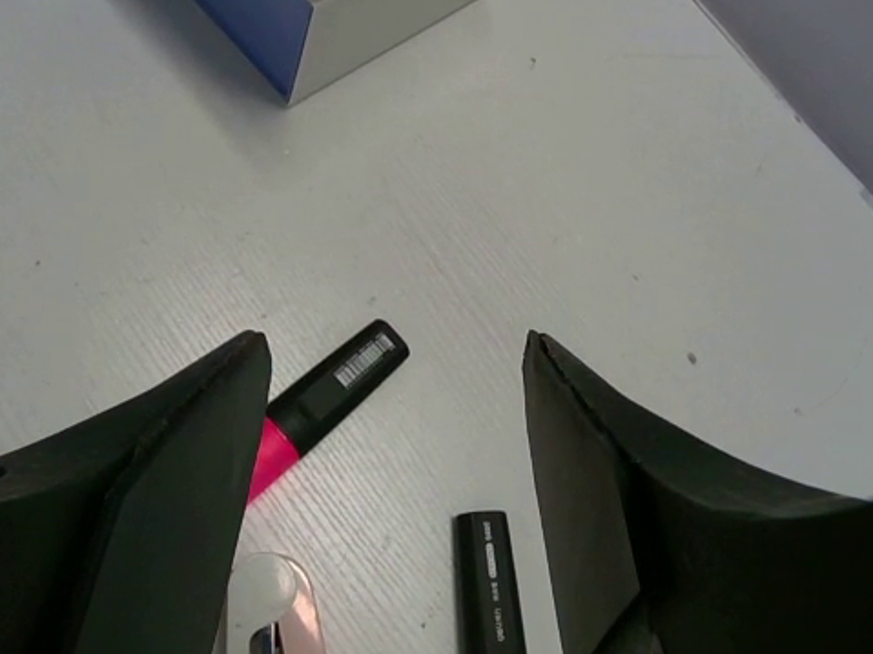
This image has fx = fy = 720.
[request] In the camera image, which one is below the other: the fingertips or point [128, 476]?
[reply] point [128, 476]
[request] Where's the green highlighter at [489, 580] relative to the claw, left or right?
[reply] right
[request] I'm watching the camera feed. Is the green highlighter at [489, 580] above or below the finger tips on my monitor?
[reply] below
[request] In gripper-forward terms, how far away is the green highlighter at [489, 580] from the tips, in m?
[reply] 0.009
